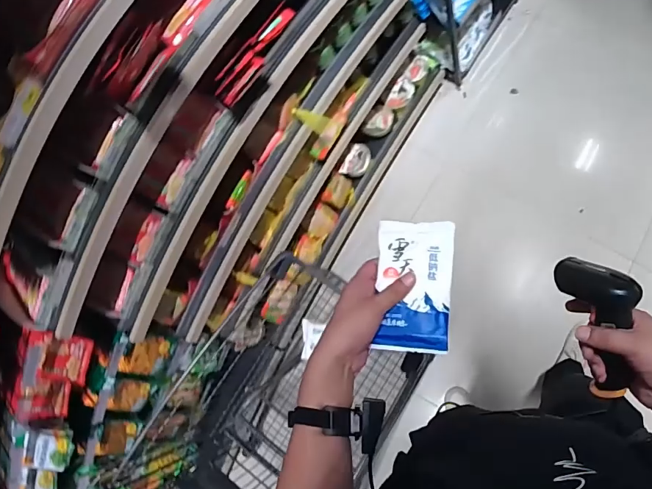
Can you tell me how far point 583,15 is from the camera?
5.262 ft

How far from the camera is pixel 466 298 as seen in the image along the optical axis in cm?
160.2

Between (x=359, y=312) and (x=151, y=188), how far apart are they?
21.94 inches

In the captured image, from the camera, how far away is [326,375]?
1.707 ft

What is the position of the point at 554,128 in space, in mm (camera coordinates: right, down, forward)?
(927, -490, 1653)

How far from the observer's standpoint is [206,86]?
33.14 inches

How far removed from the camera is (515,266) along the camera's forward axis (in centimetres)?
158.4

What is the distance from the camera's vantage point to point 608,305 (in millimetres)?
408

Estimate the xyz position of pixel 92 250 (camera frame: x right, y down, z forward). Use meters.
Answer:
(-0.441, 0.014, 0.755)

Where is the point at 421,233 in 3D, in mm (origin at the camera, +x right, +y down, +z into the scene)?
(125, -15, 584)

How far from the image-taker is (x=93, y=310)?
0.862 metres

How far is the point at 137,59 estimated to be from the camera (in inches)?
26.08

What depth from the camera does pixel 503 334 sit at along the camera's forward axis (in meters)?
1.545

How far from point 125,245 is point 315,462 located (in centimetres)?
61.8
